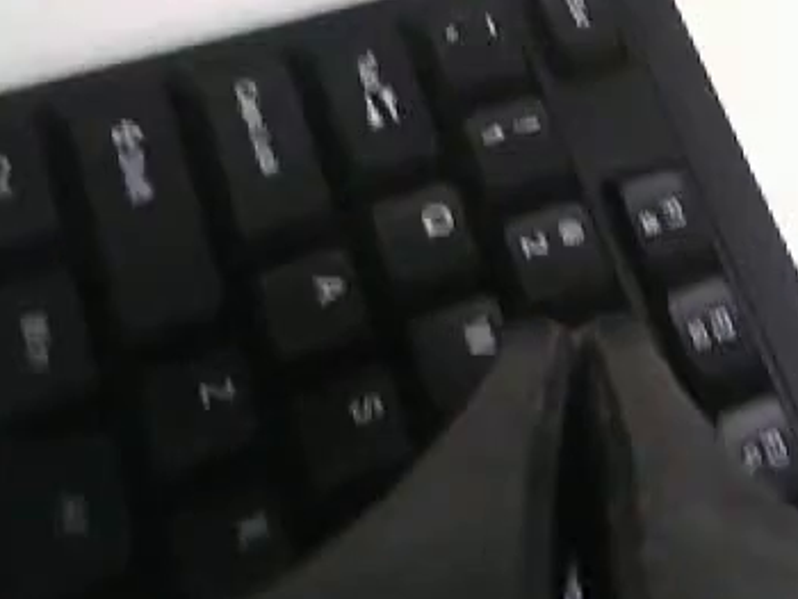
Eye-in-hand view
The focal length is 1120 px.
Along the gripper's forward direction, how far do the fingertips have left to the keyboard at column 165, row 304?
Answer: 4.6 cm
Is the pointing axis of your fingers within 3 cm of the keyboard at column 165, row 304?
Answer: no
